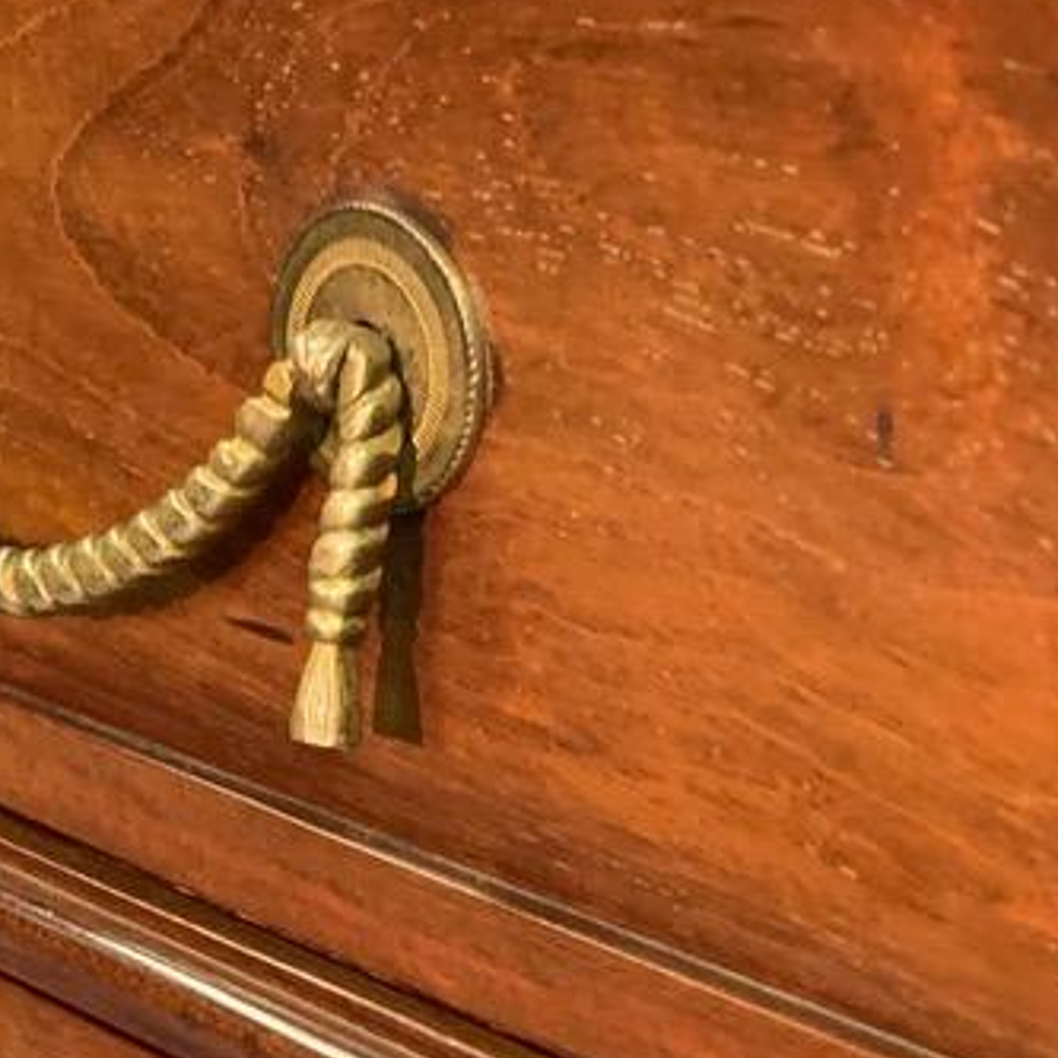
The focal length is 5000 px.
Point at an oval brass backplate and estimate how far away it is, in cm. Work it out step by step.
Location: (411, 322)
Endpoints: (328, 208), (474, 452)
Size in pixels = √((474 − 328)² + (452 − 208)²) = 284 px
Actual size ≈ 3.3 cm
Distance from the camera = focal length × actual size ÷ size in pixels = 5000 × 3.3 ÷ 284 = 58.1 cm
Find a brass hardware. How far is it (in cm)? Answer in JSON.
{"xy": [316, 398], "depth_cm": 57.7}
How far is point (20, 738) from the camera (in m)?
0.647
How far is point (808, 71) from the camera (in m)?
0.533
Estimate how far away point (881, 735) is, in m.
0.547
